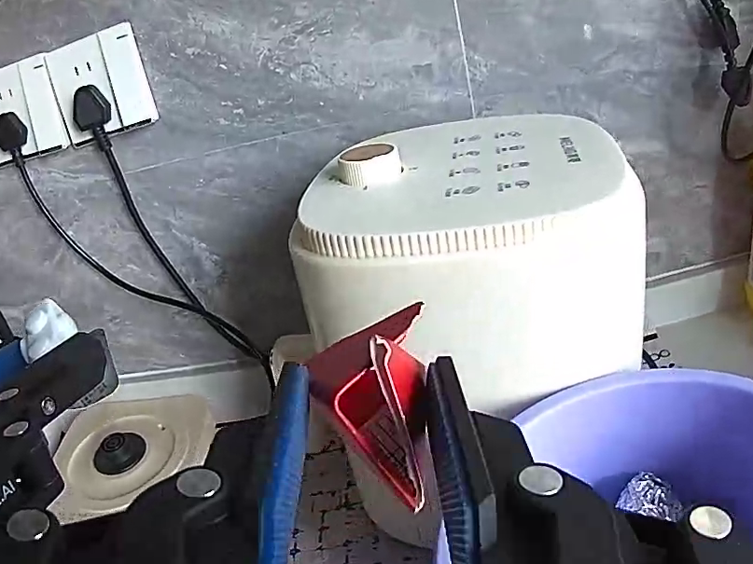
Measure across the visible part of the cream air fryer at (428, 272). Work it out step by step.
Real span ≈ 18.3 cm
Endpoints: (299, 283), (645, 255)
Span in the image = √((645 - 299)² + (283 - 255)²) = 347 px
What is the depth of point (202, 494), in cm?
7.3
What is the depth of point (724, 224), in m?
0.51
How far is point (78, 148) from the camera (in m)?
0.47
